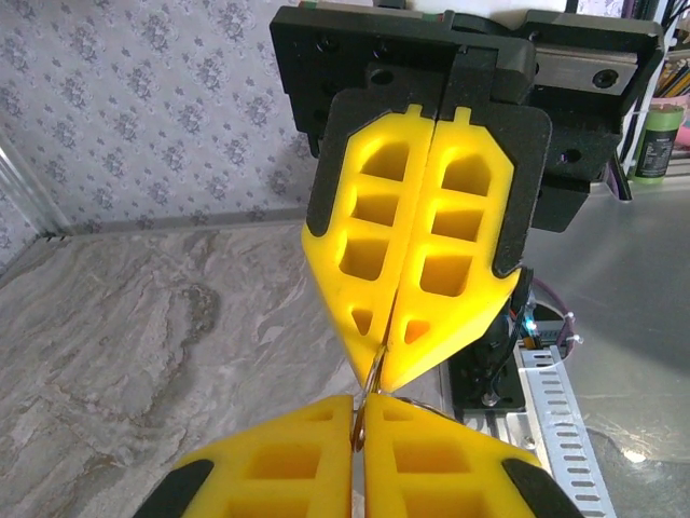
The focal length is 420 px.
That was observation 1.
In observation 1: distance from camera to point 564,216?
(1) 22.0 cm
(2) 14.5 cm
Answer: (2)
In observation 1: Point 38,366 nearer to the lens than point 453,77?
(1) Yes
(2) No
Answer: (2)
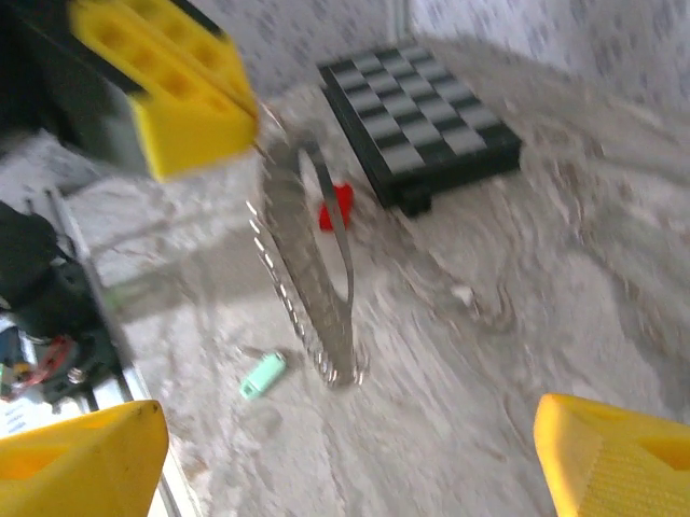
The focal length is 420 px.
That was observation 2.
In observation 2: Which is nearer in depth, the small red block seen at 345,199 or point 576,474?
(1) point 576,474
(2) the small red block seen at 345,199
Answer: (1)
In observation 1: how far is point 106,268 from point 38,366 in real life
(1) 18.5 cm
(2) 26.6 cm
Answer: (1)
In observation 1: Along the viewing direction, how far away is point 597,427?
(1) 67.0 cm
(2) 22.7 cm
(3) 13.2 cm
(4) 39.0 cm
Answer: (4)
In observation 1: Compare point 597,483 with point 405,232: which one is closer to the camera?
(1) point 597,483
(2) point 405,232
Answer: (2)
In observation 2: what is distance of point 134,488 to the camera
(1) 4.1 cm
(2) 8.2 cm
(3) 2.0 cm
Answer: (2)
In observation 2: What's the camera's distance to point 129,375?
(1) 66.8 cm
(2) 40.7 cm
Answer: (2)
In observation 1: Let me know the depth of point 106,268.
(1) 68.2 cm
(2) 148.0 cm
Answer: (1)
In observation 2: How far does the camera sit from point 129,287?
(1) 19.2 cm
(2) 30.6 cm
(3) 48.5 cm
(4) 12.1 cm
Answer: (3)
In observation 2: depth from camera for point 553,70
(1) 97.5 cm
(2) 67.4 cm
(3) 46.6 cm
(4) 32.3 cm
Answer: (2)
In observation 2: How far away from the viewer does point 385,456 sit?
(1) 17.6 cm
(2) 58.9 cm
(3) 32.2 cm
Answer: (3)
